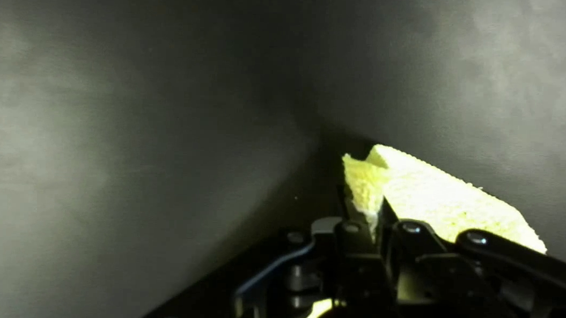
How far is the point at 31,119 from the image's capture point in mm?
179

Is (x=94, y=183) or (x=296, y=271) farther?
(x=94, y=183)

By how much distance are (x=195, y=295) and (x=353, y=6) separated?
131mm

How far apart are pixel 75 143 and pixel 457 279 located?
16.8 cm

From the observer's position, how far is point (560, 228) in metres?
0.208

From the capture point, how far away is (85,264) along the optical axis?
0.679 feet

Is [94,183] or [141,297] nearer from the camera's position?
[94,183]

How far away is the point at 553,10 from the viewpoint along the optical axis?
0.555 ft

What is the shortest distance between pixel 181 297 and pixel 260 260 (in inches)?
0.93

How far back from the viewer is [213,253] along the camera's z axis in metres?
0.207

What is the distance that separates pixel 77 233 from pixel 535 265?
0.197 m

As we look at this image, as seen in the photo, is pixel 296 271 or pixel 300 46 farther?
pixel 300 46

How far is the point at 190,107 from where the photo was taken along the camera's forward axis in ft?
0.589

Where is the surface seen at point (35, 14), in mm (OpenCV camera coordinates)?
(-102, -60, 164)

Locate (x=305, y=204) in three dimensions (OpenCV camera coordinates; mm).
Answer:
(11, 23, 199)

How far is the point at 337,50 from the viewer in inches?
6.78

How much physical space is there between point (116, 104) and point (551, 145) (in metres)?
0.208

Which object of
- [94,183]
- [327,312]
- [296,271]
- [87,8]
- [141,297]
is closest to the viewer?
[327,312]

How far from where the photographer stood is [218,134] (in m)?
0.184

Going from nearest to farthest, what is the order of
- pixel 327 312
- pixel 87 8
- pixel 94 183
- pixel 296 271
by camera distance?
1. pixel 327 312
2. pixel 296 271
3. pixel 87 8
4. pixel 94 183

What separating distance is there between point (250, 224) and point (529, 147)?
143 mm

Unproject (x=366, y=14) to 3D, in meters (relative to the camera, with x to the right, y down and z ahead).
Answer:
(0.036, -0.062, 0.167)

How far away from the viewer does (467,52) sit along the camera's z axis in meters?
0.174
